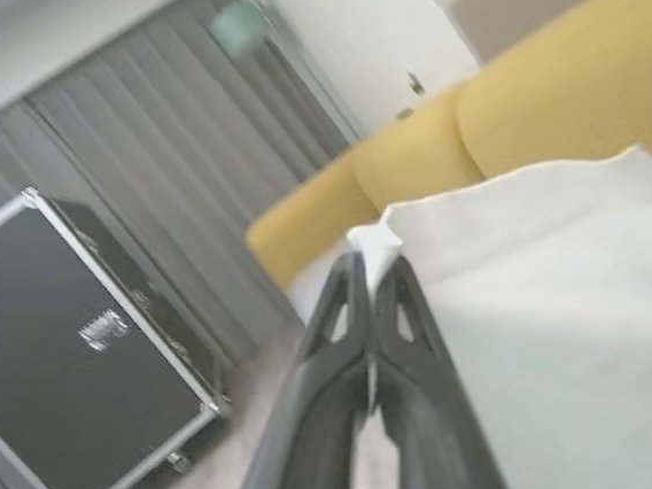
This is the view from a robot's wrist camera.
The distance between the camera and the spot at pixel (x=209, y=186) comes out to 3.49 metres.
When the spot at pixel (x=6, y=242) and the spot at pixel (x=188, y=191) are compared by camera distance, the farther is the spot at pixel (x=188, y=191).
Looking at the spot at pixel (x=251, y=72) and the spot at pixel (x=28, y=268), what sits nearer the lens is the spot at pixel (x=28, y=268).
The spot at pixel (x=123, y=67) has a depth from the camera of 3.42 metres.
